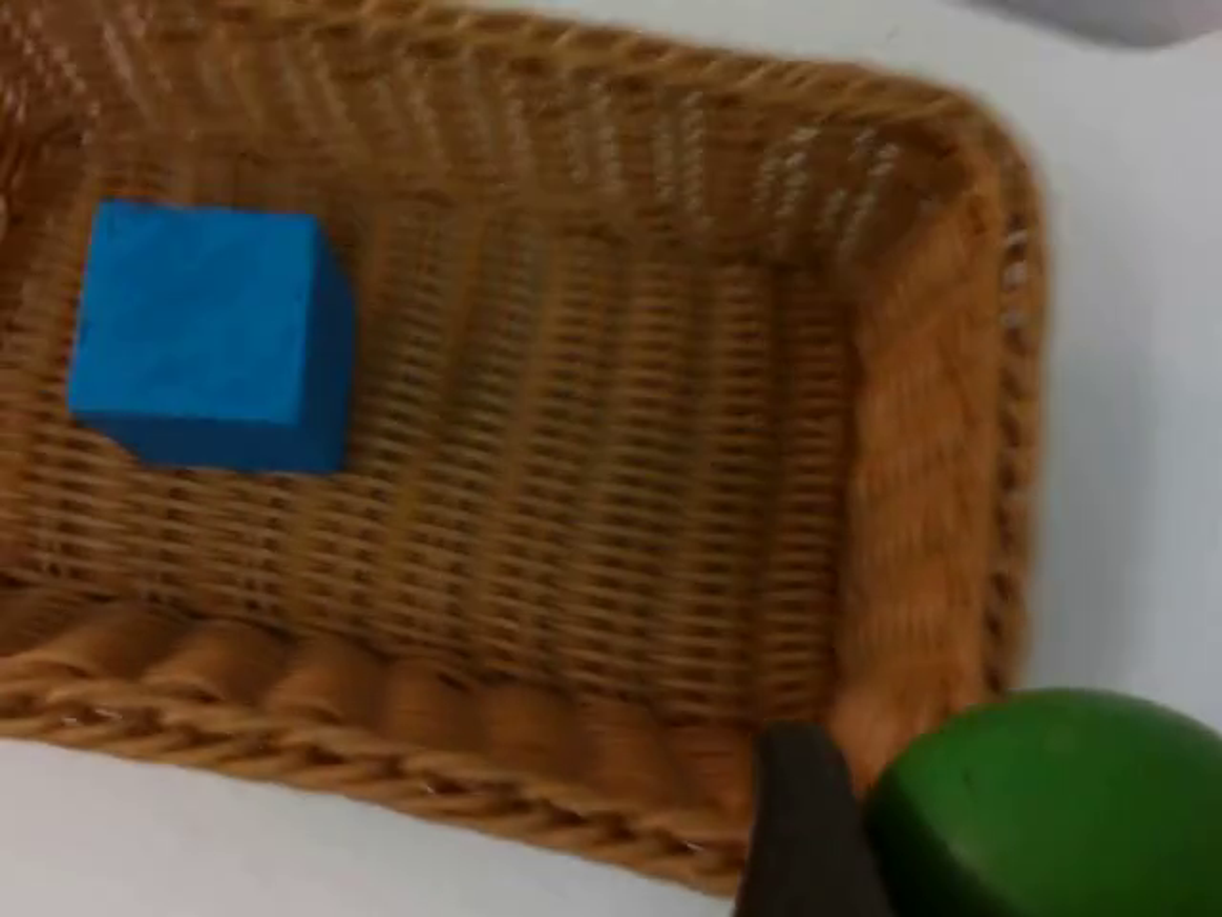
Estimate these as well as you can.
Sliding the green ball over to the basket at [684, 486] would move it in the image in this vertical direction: up.
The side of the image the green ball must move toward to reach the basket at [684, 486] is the left.
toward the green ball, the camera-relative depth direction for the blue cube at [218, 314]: closer
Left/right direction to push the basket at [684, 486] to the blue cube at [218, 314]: left.
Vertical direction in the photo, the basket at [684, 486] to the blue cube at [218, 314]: up.
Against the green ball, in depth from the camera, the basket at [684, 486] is farther.
